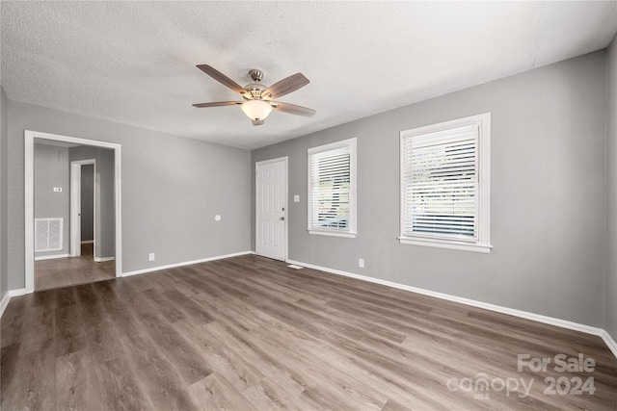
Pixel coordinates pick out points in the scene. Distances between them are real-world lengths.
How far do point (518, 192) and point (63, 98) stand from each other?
545cm

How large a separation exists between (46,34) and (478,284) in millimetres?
4659

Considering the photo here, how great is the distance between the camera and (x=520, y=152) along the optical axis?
7.93ft

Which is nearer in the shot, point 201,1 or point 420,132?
point 201,1

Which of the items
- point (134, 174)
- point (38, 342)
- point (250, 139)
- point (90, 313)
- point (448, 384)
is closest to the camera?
point (448, 384)

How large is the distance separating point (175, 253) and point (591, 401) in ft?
17.3

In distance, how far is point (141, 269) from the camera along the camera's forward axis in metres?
4.06

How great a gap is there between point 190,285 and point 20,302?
6.08 feet

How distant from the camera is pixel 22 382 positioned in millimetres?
1548

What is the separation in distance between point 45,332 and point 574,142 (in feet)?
17.1

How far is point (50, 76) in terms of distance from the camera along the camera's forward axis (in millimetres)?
2441

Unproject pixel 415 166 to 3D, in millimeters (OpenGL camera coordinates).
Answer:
(1428, 530, -3129)

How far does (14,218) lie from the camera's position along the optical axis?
302 cm

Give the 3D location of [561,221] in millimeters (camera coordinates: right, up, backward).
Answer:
(2414, -156, -2227)

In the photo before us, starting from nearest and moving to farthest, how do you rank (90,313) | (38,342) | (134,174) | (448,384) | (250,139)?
(448,384), (38,342), (90,313), (134,174), (250,139)

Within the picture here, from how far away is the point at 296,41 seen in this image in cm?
195

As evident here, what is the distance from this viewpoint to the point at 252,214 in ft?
18.7

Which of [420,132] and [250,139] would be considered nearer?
[420,132]

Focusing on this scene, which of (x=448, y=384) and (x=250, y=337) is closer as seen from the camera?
(x=448, y=384)

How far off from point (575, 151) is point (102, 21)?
13.5 ft

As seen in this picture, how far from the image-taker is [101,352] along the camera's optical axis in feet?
6.17

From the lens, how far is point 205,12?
5.43ft

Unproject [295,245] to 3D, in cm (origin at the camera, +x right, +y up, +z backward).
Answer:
(-26, -82, -471)
